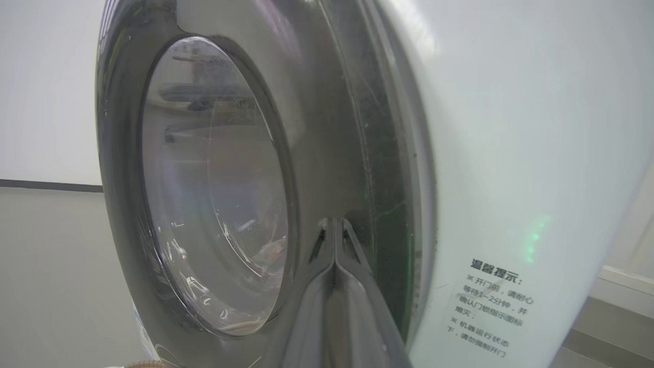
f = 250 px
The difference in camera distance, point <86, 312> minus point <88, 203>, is -425 millimeters.
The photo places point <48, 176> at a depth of 1028 millimeters.
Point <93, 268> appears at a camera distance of 702 millimeters.
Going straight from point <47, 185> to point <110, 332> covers 940 millimeters.
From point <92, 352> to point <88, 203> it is 764 millimeters.
